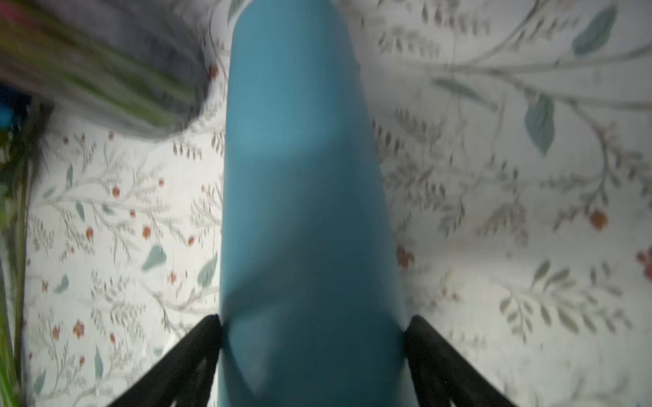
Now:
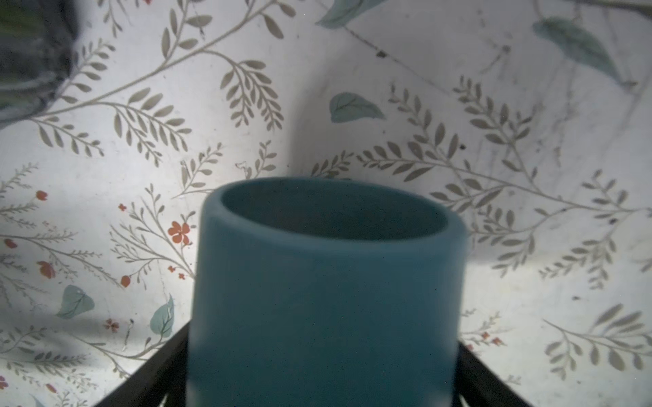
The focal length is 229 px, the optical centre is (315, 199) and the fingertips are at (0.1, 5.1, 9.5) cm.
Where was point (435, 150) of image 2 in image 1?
[386, 148]
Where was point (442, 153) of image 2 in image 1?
[391, 149]
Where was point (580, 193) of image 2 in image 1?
[485, 172]
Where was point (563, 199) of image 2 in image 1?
[475, 176]
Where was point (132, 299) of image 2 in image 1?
[191, 256]
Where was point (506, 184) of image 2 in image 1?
[434, 167]
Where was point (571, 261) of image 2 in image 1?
[495, 223]
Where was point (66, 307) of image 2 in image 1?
[148, 262]
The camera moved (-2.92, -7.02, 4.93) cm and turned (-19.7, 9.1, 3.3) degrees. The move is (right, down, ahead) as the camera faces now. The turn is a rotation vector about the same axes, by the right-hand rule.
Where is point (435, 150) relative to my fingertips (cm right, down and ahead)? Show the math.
In image 1: (386, 148)
Lens distortion: small
With the camera's turn undone = (386, 148) rotated by (19.7, -9.1, -3.3) degrees = (349, 55)
Shift in y = 55 − 150 = -95 px
Pixels from centre = 55 − 199 = -144 px
Depth = (focal length × move down − pixels from centre × move ahead) ÷ shift = (229 × (-7.02) − (-144) × 4.93) ÷ (-95) = (-1607.58 − (-709.92)) ÷ (-95) = -897.66 ÷ (-95) = 9.4 cm
Right of the camera = (x − centre x) × depth ÷ focal length = (435 − 315) × 9.4 ÷ 229 = 4.9 cm
Down from the camera = (y − centre y) × depth ÷ focal length = (150 − 199) × 9.4 ÷ 229 = -2.0 cm
From the fingertips = (right, down, depth) − fingertips = (4.9, -2.0, 9.4) − (0.1, 5.1, 9.5) = (4.8, -7.1, -0.1) cm
Between the fingers? no
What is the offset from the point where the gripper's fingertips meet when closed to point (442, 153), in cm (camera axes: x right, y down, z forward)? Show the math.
In image 1: (391, 149)
Lens distortion: small
With the camera's turn undone = (391, 149) rotated by (19.7, -9.1, -3.3) degrees = (355, 56)
Shift in y = 56 − 153 = -97 px
Pixels from centre = 56 − 199 = -143 px
Depth = (focal length × move down − pixels from centre × move ahead) ÷ shift = (229 × (-7.02) − (-143) × 4.93) ÷ (-97) = (-1607.58 − (-704.99)) ÷ (-97) = -902.59 ÷ (-97) = 9.3 cm
Right of the camera = (x − centre x) × depth ÷ focal length = (442 − 315) × 9.3 ÷ 229 = 5.2 cm
Down from the camera = (y − centre y) × depth ÷ focal length = (153 − 199) × 9.3 ÷ 229 = -1.9 cm
From the fingertips = (right, down, depth) − fingertips = (5.2, -1.9, 9.3) − (0.1, 5.1, 9.5) = (5.1, -7.0, -0.2) cm
Between the fingers? no
